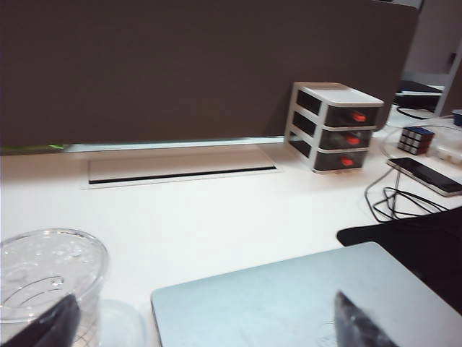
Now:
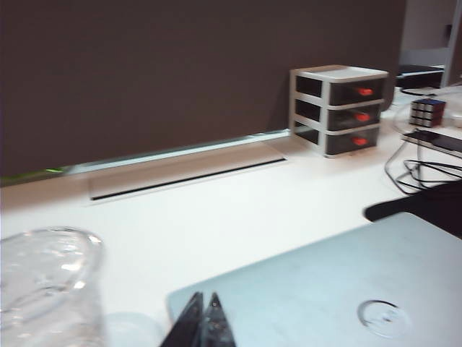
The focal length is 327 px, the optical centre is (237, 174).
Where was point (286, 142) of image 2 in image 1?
[279, 149]
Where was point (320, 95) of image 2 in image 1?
[317, 113]
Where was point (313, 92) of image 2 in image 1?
[312, 109]
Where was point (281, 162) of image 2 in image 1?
[272, 170]
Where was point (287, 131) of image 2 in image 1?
[282, 137]
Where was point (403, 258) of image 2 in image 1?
[362, 285]
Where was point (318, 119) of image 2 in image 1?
[312, 135]
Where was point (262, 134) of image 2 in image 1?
[257, 138]
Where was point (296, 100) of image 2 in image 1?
[294, 112]
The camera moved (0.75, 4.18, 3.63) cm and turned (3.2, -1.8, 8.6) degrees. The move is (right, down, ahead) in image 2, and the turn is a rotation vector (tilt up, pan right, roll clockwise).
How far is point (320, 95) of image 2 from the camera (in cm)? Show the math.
In image 1: (317, 113)
Lens distortion: small
Without the rotation = (317, 113) rotated by (-3.2, 1.8, -8.6) degrees = (318, 119)
Shift in y = 119 - 95 = 24 px
Pixels from centre = 119 - 174 = -55 px
Depth = (focal length * move down - pixels from centre * move ahead) / shift = (327 * 4.18 - (-55) * 3.63) / 24 = (1366.86 - (-199.65)) / 24 = 1566.51 / 24 = 65.3 cm
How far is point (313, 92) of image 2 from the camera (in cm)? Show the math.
In image 1: (312, 109)
Lens distortion: small
Without the rotation = (312, 109) rotated by (-3.2, 1.8, -8.6) degrees = (313, 116)
Shift in y = 116 - 92 = 24 px
Pixels from centre = 116 - 174 = -58 px
Depth = (focal length * move down - pixels from centre * move ahead) / shift = (327 * 4.18 - (-58) * 3.63) / 24 = (1366.86 - (-210.54)) / 24 = 1577.4 / 24 = 65.7 cm
